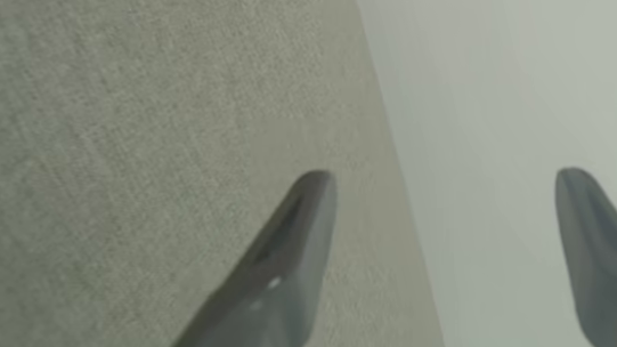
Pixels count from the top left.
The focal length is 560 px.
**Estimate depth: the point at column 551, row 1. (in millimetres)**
about 541 millimetres

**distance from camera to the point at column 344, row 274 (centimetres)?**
about 31.4 centimetres

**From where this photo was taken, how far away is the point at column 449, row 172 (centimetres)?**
about 67.5 centimetres

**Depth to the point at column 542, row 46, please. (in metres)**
about 0.565 metres

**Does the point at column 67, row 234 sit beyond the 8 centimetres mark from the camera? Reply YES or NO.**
YES

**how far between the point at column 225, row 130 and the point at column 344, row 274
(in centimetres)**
about 11.8 centimetres

